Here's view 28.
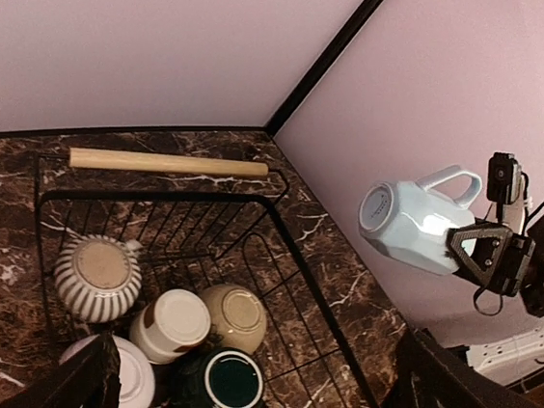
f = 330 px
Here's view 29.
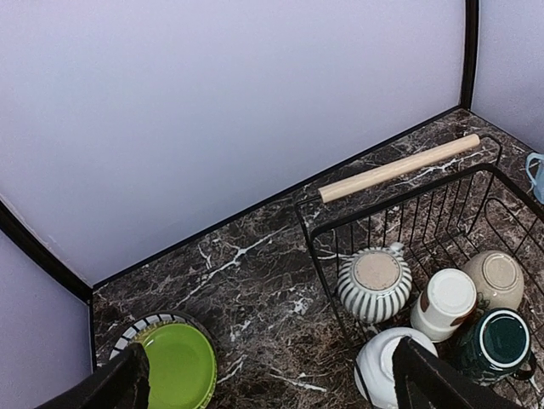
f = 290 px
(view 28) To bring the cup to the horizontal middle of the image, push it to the right.
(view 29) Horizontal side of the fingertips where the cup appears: right
